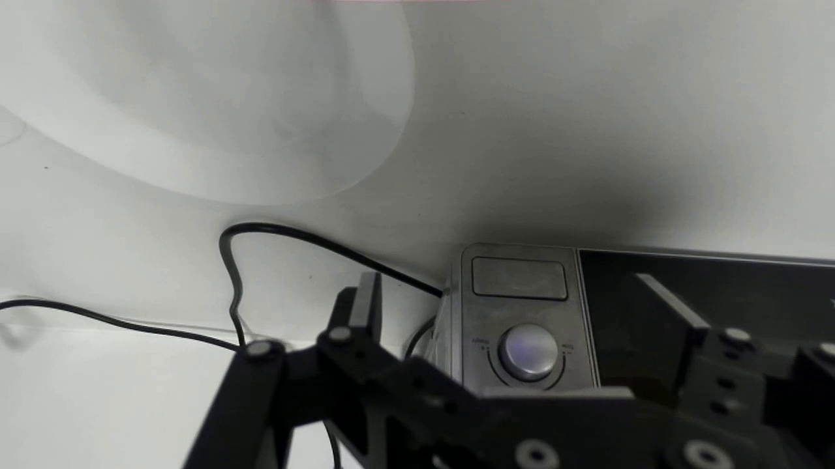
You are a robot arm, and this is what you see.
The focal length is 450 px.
To put the white plate near (x=261, y=157) dead centre, is aiming the camera a bit more to the left the correct fix?
=> Yes.
With pixel columns counted from the left edge, is the centre column minus the white plate near (x=261, y=157)'s column positive or negative?
=> Positive.
